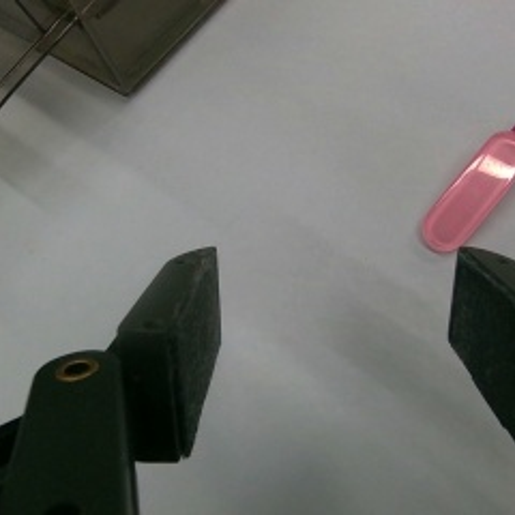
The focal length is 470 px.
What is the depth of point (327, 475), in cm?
12.9
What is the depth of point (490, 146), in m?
0.153
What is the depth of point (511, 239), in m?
0.149
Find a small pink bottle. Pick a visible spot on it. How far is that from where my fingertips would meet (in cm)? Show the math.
Where the fingertips would meet: at (336, 284), depth ~ 11.2 cm
Small pink bottle: at (455, 215), depth ~ 15.0 cm
Forward = object depth - fingertip depth = 15.0 - 11.2 = 3.8 cm
Right of the fingertips ~ 4.2 cm
Down from the fingertips ~ -2.0 cm
Distance = sqrt(forward**2 + right**2 + down**2) = sqrt(3.8**2 + 4.2**2 + (-2.0)**2) = 6.0 cm
